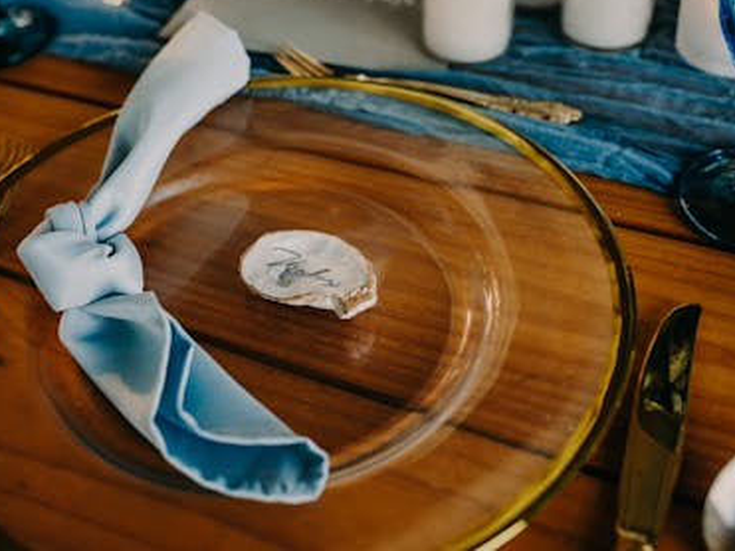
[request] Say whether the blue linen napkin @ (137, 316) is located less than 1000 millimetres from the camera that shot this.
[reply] Yes.
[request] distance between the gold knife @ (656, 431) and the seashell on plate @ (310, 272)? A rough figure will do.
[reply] 183 millimetres.
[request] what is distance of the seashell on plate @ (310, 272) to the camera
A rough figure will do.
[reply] 710 millimetres.
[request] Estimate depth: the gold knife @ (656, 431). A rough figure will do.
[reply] 619 millimetres.
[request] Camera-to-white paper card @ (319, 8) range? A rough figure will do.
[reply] 938 millimetres.
